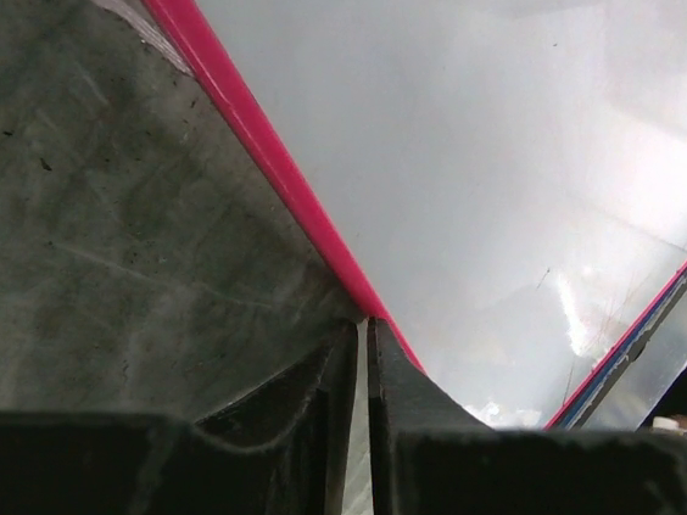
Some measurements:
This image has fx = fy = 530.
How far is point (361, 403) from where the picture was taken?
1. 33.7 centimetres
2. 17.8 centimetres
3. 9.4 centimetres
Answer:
2. 17.8 centimetres
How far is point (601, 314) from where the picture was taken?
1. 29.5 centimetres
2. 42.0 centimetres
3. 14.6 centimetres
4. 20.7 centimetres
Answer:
1. 29.5 centimetres
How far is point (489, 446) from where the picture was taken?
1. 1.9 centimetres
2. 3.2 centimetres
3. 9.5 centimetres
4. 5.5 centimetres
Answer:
2. 3.2 centimetres
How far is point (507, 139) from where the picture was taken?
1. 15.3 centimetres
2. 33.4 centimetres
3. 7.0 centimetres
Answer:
1. 15.3 centimetres
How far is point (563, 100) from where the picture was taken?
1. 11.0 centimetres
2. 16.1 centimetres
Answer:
2. 16.1 centimetres
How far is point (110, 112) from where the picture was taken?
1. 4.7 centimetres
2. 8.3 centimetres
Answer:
2. 8.3 centimetres
